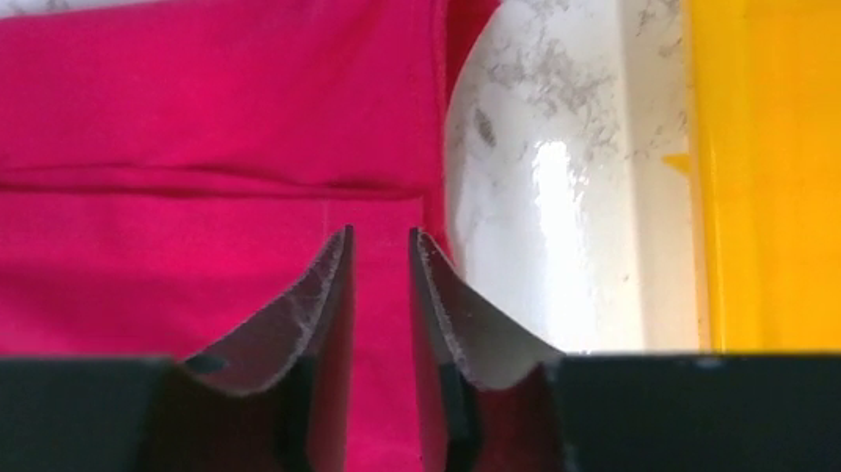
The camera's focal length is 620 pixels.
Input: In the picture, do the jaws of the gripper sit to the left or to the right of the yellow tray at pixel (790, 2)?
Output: left
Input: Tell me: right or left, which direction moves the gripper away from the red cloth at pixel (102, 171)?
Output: right
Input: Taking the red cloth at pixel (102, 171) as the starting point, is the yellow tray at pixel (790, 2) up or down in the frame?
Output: up
